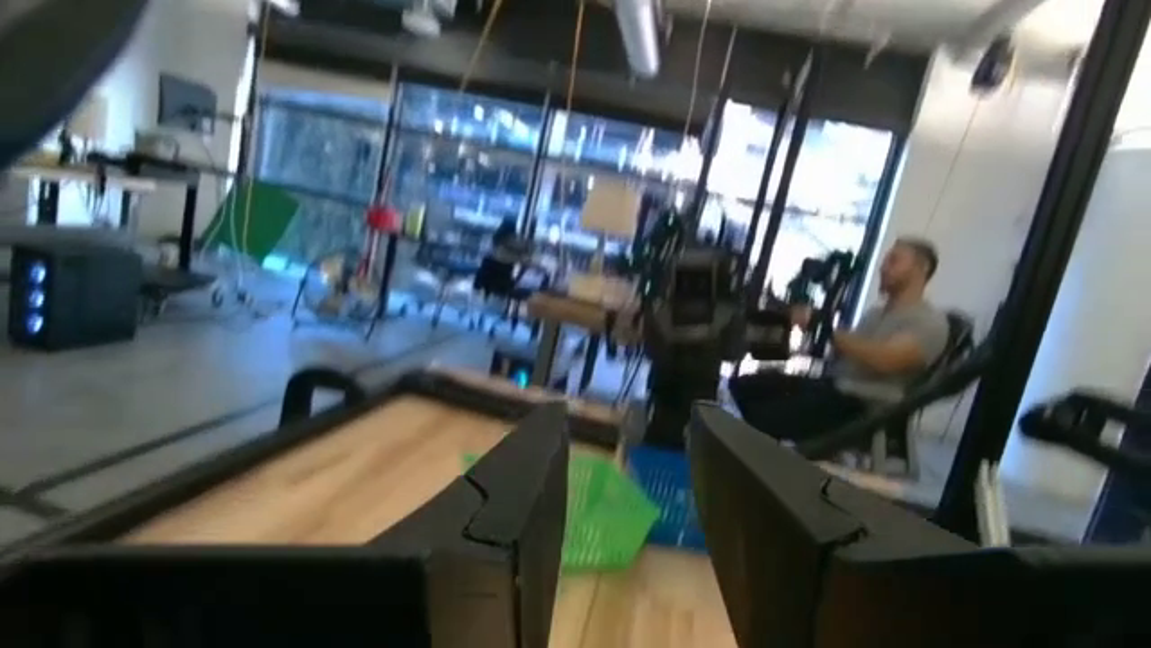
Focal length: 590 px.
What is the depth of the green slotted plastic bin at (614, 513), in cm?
53.8
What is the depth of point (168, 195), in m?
4.09
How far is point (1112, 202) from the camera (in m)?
3.28
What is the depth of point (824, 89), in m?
4.28
